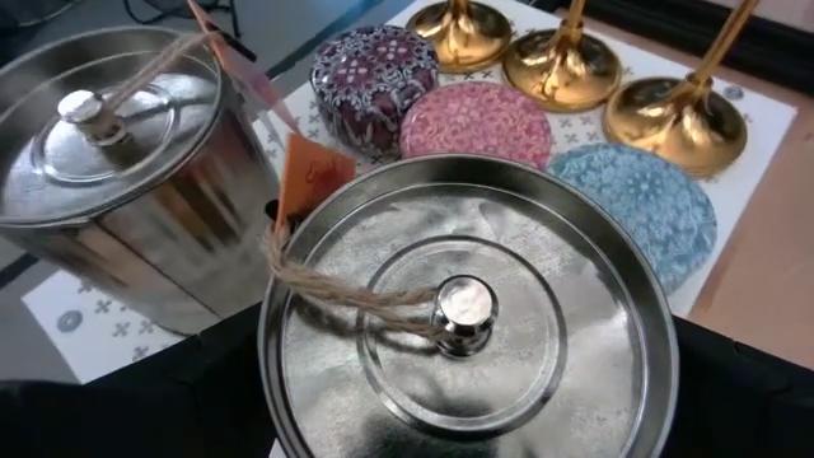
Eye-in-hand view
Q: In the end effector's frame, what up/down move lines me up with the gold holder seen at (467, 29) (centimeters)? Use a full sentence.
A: The gripper's vertical error to the gold holder seen at (467, 29), expressed in its own frame, is 8.5cm up.
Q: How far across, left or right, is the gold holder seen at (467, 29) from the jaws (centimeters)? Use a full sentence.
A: The side-to-side move that centers the gripper on the gold holder seen at (467, 29) is 2.2cm right.
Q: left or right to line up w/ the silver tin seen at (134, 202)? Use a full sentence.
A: Horizontally, the silver tin seen at (134, 202) is offset from the gripper to the left.
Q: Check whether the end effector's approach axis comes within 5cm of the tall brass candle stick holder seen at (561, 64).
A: No
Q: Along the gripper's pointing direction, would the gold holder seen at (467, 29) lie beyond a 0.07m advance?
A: Yes
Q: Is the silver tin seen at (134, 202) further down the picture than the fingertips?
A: No.
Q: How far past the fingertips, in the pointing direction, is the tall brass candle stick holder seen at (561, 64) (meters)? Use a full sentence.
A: For the fingertips to be even with the tall brass candle stick holder seen at (561, 64), the arm must advance 0.143m.
